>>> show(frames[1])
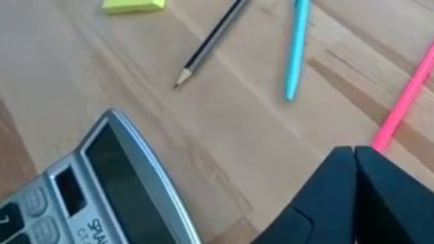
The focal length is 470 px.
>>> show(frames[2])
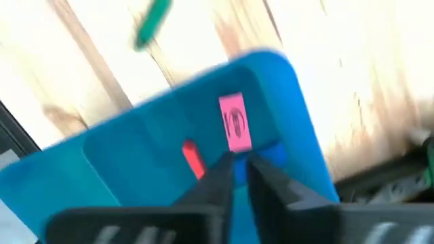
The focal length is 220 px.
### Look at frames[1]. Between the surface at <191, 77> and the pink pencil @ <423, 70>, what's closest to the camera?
pink pencil @ <423, 70>

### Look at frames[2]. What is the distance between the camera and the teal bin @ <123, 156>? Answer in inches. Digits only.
7.8

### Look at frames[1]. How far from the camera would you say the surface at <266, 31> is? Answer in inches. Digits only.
13.8

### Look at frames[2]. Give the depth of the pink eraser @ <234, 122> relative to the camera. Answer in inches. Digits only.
7.2

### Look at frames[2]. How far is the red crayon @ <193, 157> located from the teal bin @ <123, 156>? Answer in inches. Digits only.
2.6

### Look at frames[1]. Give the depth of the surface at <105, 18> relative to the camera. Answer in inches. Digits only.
15.7

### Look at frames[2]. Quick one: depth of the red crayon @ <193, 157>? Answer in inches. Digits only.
7.5

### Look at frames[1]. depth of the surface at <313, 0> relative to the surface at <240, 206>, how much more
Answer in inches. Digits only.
3.7

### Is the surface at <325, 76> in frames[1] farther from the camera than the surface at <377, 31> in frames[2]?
Yes

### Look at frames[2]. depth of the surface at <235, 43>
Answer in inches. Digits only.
6.7

